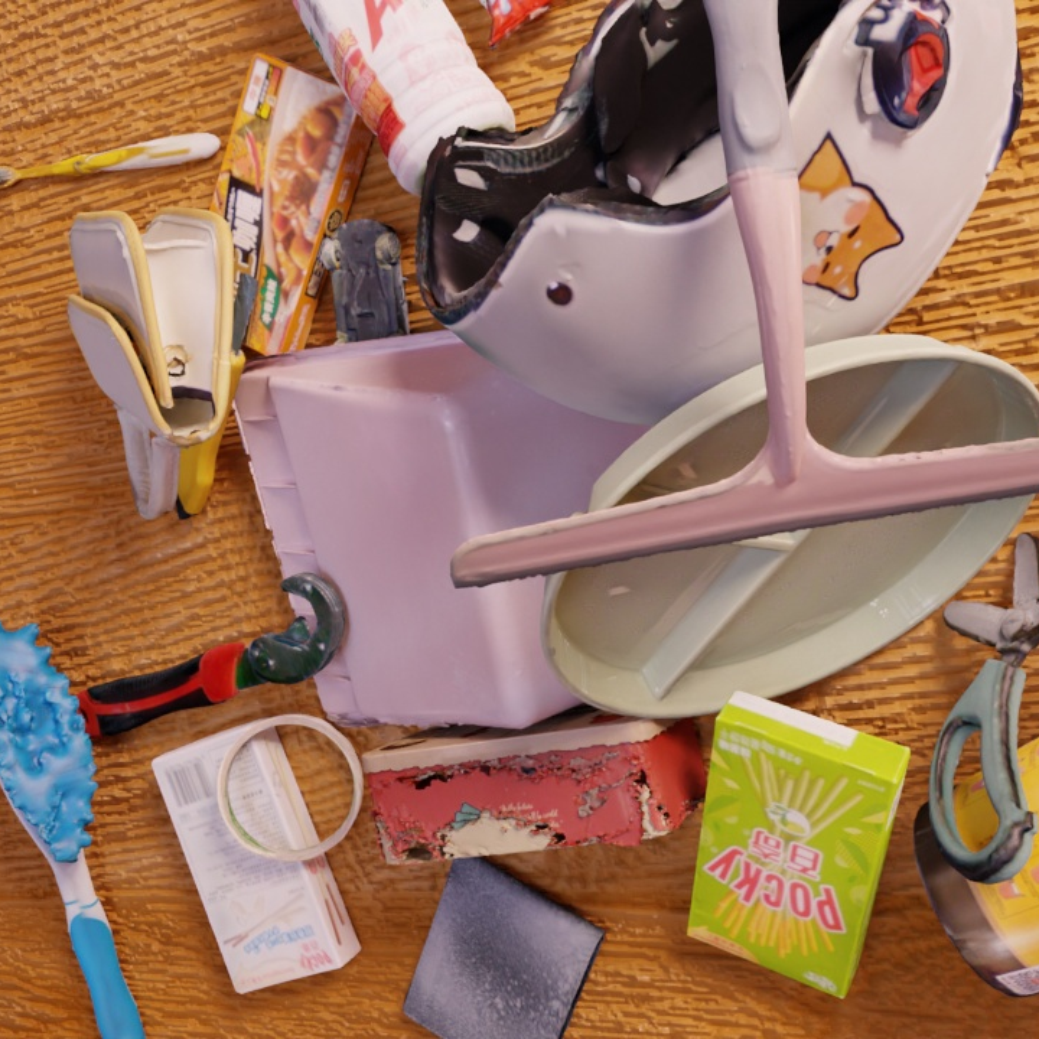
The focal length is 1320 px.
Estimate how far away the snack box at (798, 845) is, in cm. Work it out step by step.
Opposite edges: (818, 718), (756, 964)
Real size across the line of sight ≈ 12.3 cm
Size in the image = √((818 - 756)² + (964 - 718)²) = 254 px
Depth = focal length × real size / size in the image = 1320 × 12.3 / 254 = 63.9 cm
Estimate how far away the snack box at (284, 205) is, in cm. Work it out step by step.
Opposite edges: (333, 83), (247, 348)
Real size across the line of sight ≈ 15.7 cm
Size in the image = √((333 - 247)² + (348 - 83)²) = 279 px
Depth = focal length × real size / size in the image = 1320 × 15.7 / 279 = 74.3 cm
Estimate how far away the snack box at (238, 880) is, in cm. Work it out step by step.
Opposite edges: (227, 729), (320, 973)
Real size across the line of sight ≈ 16.1 cm
Size in the image = √((320 - 227)² + (973 - 729)²) = 261 px
Depth = focal length × real size / size in the image = 1320 × 16.1 / 261 = 81.4 cm
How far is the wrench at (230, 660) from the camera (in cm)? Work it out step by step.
Opposite edges: (90, 735), (340, 596)
Real size across the line of sight ≈ 17.2 cm
Size in the image = √((340 - 90)² + (735 - 596)²) = 286 px
Depth = focal length × real size / size in the image = 1320 × 17.2 / 286 = 79.4 cm
